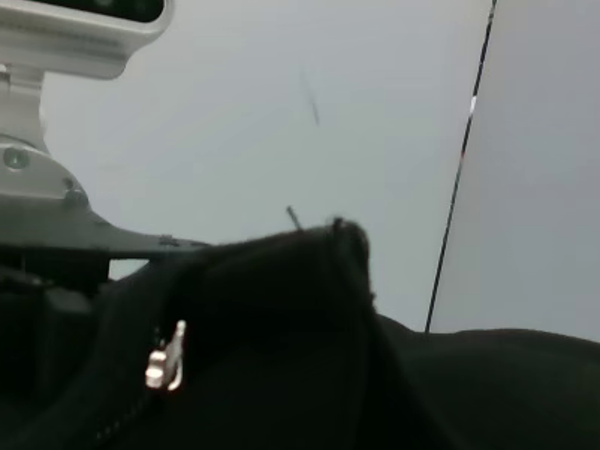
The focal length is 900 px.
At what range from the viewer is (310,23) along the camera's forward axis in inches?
32.63

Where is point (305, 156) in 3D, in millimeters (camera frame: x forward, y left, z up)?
(827, -5, 63)

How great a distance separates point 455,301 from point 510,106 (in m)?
0.19

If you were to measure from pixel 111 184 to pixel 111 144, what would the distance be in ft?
0.11

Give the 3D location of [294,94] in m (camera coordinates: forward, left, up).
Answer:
(0.823, 0.005, 0.117)

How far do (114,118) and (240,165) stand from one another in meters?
0.12

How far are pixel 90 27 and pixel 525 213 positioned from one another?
1.869ft

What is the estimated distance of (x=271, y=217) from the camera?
0.81 metres

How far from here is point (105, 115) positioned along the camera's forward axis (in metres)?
0.76

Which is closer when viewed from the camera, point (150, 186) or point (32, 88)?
point (32, 88)

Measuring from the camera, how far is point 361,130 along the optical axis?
84.8 cm

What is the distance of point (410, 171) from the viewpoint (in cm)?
86.7

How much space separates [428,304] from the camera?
876mm

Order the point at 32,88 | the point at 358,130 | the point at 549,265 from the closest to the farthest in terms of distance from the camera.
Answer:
the point at 32,88 < the point at 549,265 < the point at 358,130

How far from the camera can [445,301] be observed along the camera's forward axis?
0.86 meters

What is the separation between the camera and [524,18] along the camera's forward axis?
2.837ft

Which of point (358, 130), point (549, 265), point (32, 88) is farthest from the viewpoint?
point (358, 130)

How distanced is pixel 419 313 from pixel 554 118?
221 millimetres

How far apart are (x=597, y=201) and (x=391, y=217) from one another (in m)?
0.20

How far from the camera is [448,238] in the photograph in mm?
883

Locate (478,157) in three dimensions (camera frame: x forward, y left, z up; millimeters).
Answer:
(872, -170, 64)

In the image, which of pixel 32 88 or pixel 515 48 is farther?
pixel 515 48
